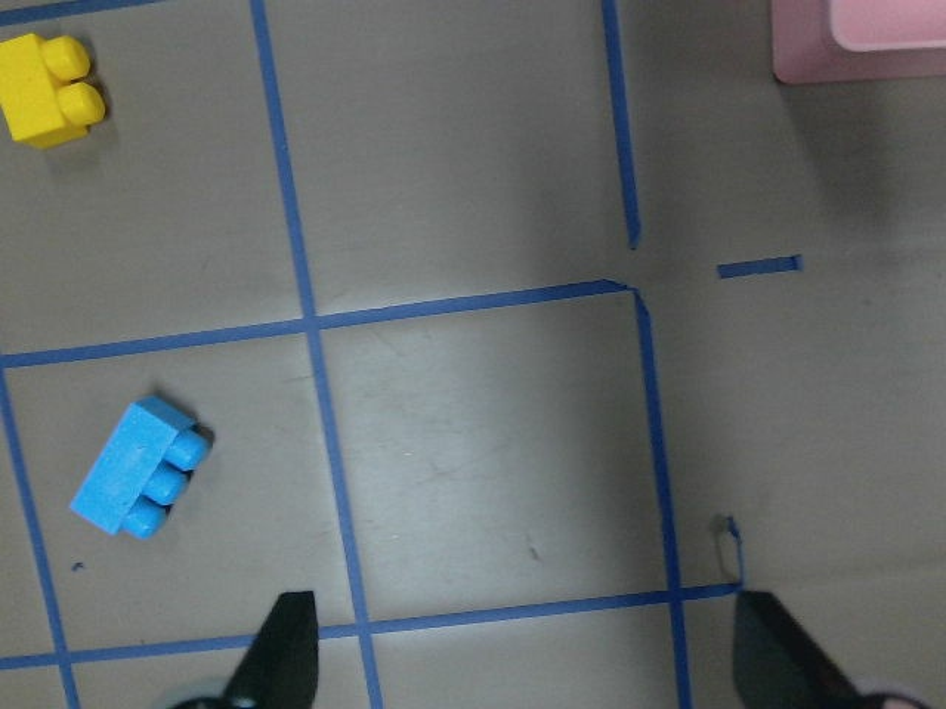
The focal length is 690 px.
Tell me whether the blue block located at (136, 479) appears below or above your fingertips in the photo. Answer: above
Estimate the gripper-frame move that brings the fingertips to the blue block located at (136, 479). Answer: 25.6cm left, 6.5cm down, 31.7cm forward
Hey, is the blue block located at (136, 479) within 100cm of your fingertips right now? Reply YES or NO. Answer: YES
